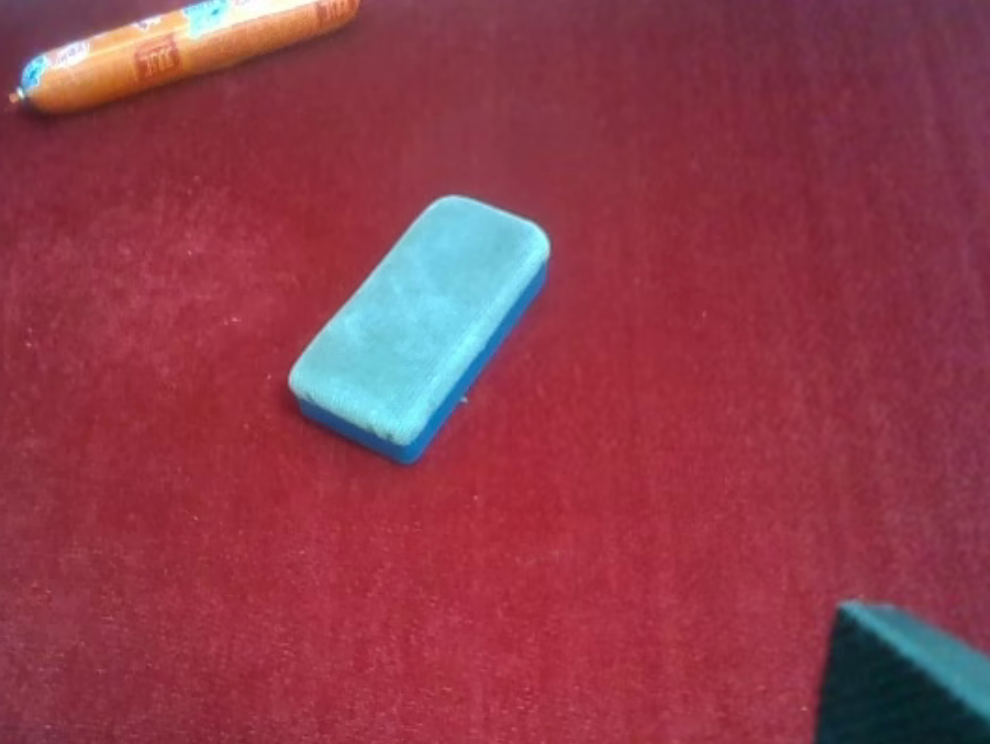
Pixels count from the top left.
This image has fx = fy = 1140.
What does the board eraser located at (x=385, y=371) measure across?
Options: 13 mm | 119 mm | 27 mm | 57 mm
=> 57 mm
What depth would a depth sensor at the camera report for the red-orange sausage stick?
Options: 349 mm | 139 mm | 220 mm | 554 mm
=> 554 mm
